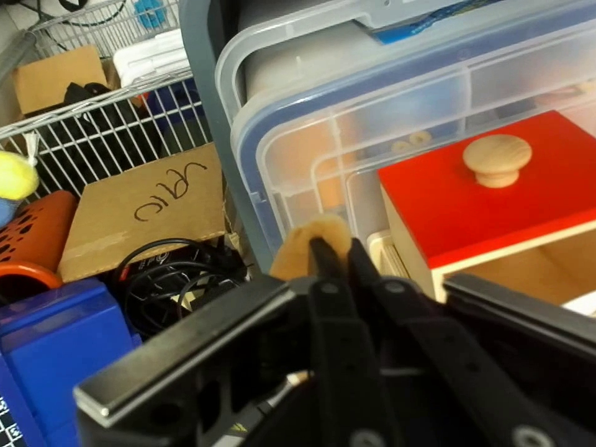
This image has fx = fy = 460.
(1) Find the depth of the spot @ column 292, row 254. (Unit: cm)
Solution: About 18.0cm
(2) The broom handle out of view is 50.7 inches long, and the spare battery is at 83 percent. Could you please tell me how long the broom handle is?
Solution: The broom handle is 50.7 inches long.
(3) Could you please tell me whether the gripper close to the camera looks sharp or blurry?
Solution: The gripper close to the camera looks somewhat blurry.
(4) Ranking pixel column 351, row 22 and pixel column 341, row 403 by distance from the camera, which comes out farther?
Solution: Pixel column 351, row 22
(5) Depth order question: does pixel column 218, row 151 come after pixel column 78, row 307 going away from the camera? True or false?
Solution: False
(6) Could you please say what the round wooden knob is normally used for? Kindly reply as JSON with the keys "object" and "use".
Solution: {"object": "round wooden knob", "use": "gripping to pull something open"}
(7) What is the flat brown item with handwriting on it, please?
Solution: A cardboard box
